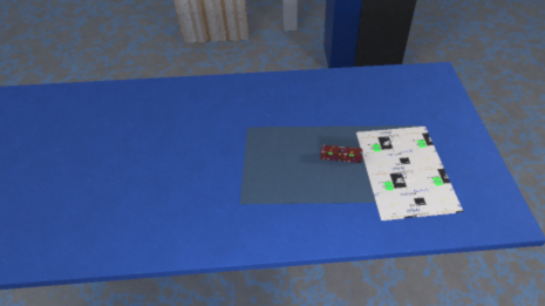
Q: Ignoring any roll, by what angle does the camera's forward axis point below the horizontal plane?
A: 50°
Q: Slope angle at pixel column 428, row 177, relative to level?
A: 0°
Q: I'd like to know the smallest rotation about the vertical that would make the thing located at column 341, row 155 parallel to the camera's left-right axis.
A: 9°
